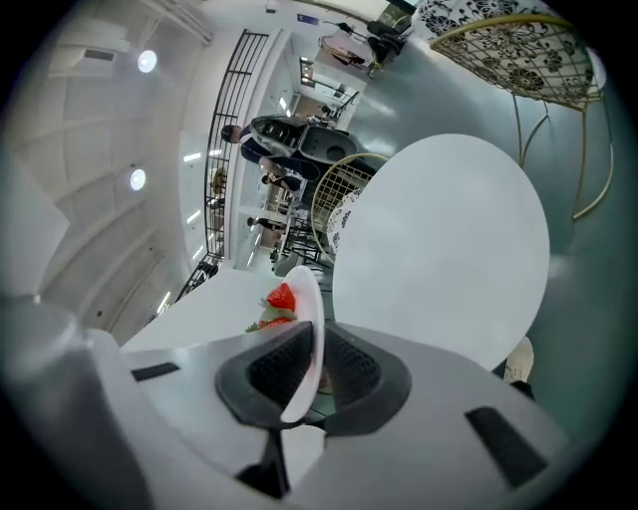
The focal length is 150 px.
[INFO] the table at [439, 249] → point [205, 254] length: 6.8 meters
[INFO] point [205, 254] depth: 5.2 meters
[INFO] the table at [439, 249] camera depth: 0.2 meters
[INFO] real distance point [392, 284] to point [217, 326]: 3.1 meters
